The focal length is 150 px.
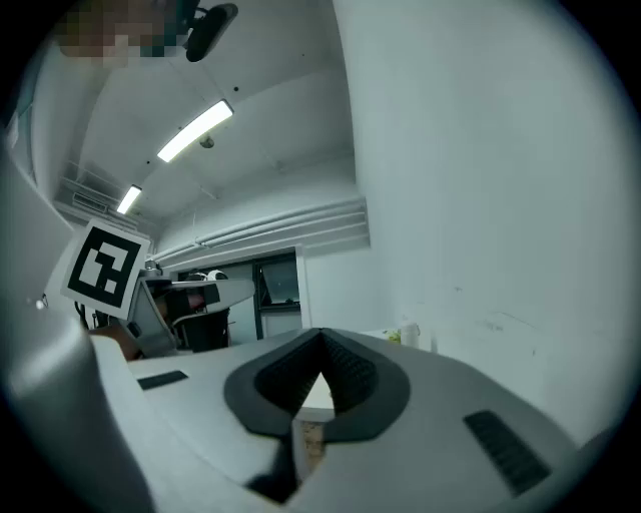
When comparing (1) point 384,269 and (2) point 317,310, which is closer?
(1) point 384,269

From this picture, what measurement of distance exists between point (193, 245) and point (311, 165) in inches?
86.33

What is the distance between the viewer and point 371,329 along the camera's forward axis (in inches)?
64.81

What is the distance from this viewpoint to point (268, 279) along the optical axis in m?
2.332

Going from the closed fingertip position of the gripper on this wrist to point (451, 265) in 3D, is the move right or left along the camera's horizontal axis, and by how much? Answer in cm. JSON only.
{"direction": "right", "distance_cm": 38.9}

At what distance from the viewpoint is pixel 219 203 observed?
2.348 m

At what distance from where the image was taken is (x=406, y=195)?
0.612 metres

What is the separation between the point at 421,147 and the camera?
1.268ft

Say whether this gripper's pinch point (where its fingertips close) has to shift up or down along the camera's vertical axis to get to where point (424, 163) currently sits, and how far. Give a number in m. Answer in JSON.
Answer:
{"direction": "up", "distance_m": 0.344}

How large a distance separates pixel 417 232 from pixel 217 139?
264.4cm

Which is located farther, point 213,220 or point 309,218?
point 213,220

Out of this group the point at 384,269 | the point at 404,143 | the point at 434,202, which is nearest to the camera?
the point at 434,202

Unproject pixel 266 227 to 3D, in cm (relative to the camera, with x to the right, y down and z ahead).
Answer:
(-70.5, -29.6, 178.0)

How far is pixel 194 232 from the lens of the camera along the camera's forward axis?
2.294m

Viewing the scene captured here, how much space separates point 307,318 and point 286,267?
0.883 meters

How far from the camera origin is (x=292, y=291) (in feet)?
7.359

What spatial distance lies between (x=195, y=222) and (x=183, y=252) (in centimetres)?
65.7

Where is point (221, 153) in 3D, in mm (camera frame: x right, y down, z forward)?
(-1571, -1509, 1814)

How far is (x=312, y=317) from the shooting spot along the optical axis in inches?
70.33

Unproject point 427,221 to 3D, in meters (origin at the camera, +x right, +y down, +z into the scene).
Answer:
(0.376, -0.109, 0.483)

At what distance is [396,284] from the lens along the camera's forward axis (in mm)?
993

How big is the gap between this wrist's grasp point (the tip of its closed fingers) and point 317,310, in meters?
1.822

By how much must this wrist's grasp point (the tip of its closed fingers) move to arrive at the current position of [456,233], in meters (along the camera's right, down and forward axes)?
(0.366, -0.102, 0.226)

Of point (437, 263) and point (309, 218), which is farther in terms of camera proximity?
point (309, 218)

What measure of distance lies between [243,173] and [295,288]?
7.060ft

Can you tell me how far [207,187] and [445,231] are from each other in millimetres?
3355

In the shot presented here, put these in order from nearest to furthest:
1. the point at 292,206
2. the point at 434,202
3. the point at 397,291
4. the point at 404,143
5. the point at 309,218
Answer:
the point at 434,202 → the point at 404,143 → the point at 397,291 → the point at 309,218 → the point at 292,206
